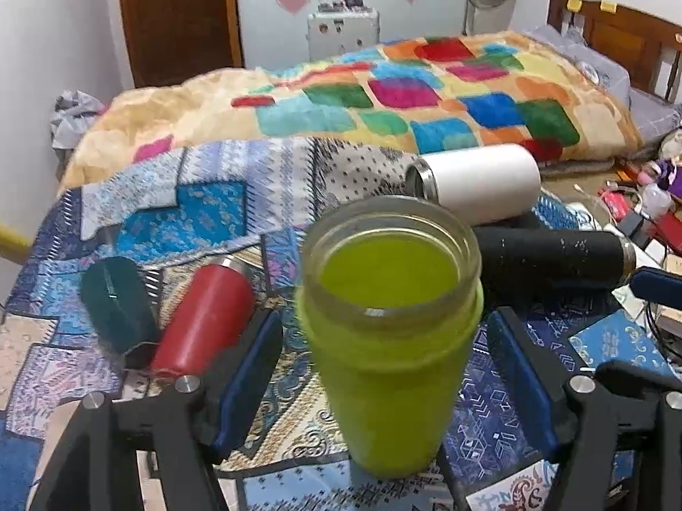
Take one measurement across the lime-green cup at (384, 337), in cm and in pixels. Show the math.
True span ≈ 5.0 cm
Edges: (305, 337), (474, 337)
Apparent span = 474 - 305 = 169 px
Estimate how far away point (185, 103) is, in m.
0.717
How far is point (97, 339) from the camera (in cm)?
25.0
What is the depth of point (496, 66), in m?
0.966
